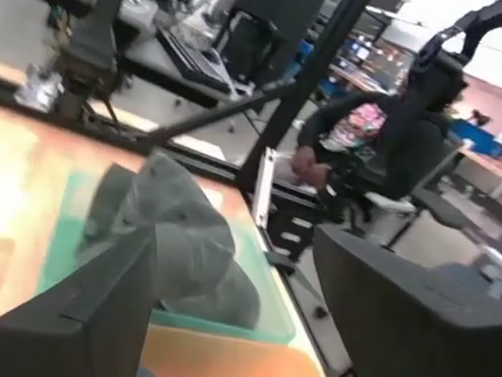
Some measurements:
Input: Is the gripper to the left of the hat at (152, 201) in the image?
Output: No.
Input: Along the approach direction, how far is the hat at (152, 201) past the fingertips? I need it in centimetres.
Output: 26.0
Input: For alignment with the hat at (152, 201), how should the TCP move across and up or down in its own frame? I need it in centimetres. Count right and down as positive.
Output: -5.6, 10.8
